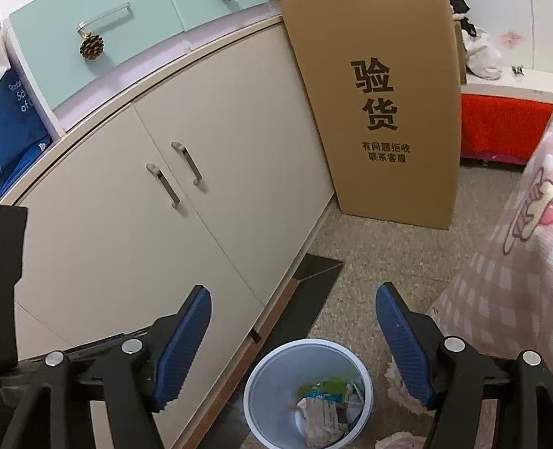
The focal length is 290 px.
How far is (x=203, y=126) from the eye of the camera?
0.571 meters

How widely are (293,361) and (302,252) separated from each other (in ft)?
1.583

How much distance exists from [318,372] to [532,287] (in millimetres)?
647

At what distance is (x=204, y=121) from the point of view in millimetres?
571

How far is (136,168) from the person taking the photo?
0.467 m

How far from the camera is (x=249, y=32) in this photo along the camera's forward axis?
24.04 inches

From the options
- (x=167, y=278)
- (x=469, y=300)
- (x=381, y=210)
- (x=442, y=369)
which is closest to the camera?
(x=442, y=369)

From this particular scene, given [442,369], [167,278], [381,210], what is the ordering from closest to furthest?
[442,369], [167,278], [381,210]

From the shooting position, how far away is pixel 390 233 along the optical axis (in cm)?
98.0

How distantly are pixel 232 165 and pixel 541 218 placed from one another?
627 mm

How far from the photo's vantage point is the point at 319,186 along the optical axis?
101.7 centimetres

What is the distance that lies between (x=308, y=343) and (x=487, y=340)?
0.437 metres

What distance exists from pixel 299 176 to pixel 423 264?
495 mm

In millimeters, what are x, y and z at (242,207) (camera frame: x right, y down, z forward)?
(-84, -43, 713)

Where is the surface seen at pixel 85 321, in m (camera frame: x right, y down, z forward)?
(-0.344, 0.176, 0.416)

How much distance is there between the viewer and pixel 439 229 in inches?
35.93

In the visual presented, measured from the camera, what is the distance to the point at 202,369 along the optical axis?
2.226ft

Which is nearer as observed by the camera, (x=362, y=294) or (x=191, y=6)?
(x=191, y=6)

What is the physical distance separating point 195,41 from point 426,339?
769 millimetres

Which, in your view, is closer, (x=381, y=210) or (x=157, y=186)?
(x=157, y=186)

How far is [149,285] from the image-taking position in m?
0.526

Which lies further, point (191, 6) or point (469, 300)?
point (191, 6)

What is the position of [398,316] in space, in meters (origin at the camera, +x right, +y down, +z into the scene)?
(0.042, 0.032, 0.090)
